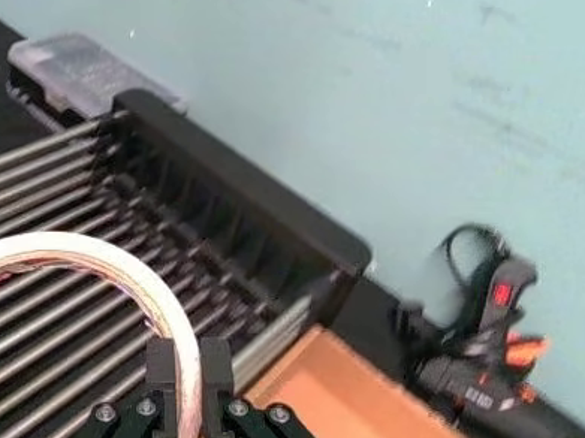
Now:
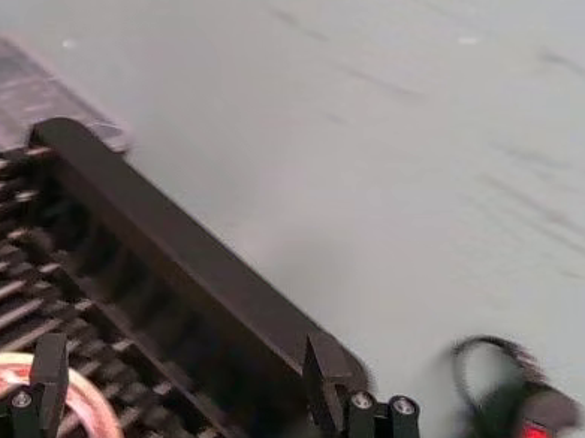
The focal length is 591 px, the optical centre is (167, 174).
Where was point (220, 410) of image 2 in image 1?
[267, 289]
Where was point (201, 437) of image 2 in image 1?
[253, 310]
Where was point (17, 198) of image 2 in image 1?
[107, 150]
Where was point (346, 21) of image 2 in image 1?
out of view
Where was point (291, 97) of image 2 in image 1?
[308, 58]
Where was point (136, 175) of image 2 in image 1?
[196, 128]
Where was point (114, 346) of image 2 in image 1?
[186, 251]
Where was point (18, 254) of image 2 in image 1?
[111, 193]
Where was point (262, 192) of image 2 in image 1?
[293, 134]
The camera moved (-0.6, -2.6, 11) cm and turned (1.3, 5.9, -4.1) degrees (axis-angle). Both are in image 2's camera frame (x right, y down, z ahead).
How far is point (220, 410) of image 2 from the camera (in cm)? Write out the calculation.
In image 1: (267, 289)
Lens distortion: small
With the camera's turn undone = (267, 289) rotated by (-1.3, -5.9, 4.1) degrees = (197, 306)
Shift in y = 306 - 410 = -104 px
Pixels from centre = 306 - 174 = 132 px
Depth = (focal length * move down - pixels from centre * move ahead) / shift = (591 * (-2.6) - 132 * 11) / (-104) = (-1536.6 - 1452) / (-104) = -2988.6 / (-104) = 28.7 cm
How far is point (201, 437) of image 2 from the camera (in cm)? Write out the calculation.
In image 1: (253, 310)
Lens distortion: small
With the camera's turn undone = (253, 310) rotated by (-1.3, -5.9, 4.1) degrees = (182, 327)
Shift in y = 327 - 437 = -110 px
Pixels from centre = 327 - 174 = 153 px
Depth = (focal length * move down - pixels from centre * move ahead) / shift = (591 * (-2.6) - 153 * 11) / (-110) = (-1536.6 - 1683) / (-110) = -3219.6 / (-110) = 29.3 cm
